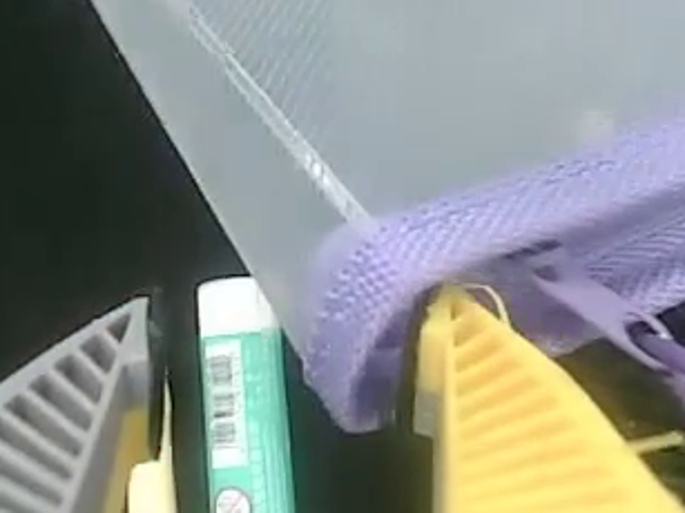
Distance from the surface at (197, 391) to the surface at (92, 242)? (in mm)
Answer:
About 46mm
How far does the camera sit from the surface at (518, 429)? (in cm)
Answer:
About 9.8cm
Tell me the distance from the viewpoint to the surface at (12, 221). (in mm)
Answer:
About 249mm
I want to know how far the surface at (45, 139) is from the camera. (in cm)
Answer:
About 25.5cm
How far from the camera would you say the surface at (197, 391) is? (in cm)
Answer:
About 25.1cm
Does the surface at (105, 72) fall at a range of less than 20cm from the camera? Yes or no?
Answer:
No
